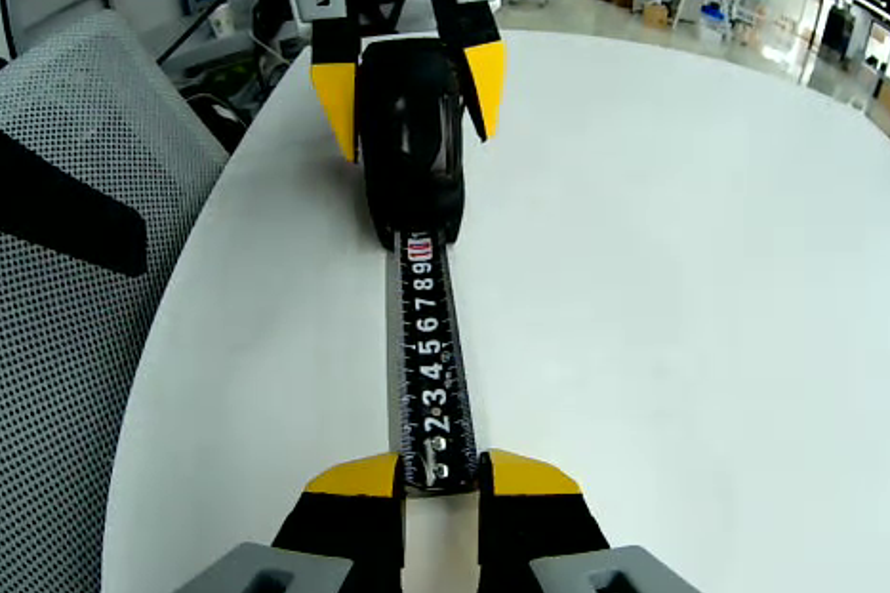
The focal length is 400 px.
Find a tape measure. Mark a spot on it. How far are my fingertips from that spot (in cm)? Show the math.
Where the fingertips would meet: pixel (454, 437), depth ≈ 12.5 cm
Tape measure: pixel (435, 416), depth ≈ 12.6 cm
Forward = object depth - fingertip depth = 12.6 - 12.5 = 0.1 cm
Right of the fingertips ≈ -0.6 cm
Down from the fingertips ≈ -0.8 cm
Distance = sqrt(forward^2 + right^2 + down^2) = sqrt(0.1^2 + (-0.6)^2 + (-0.8)^2) = 1.0 cm
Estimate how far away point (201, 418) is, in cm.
13.3
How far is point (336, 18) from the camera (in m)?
0.161
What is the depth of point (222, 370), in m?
0.149
